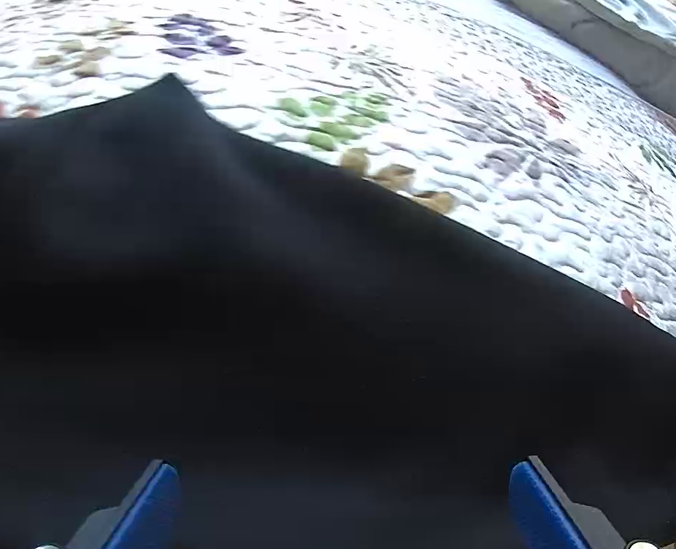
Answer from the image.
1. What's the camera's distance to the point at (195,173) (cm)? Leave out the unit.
18.4
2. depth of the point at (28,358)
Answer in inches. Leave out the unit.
5.2
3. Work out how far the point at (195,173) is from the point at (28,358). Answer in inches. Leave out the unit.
4.0
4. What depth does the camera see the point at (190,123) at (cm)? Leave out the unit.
19.6
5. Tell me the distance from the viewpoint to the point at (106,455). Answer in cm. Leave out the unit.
12.6
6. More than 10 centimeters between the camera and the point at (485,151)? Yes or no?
yes
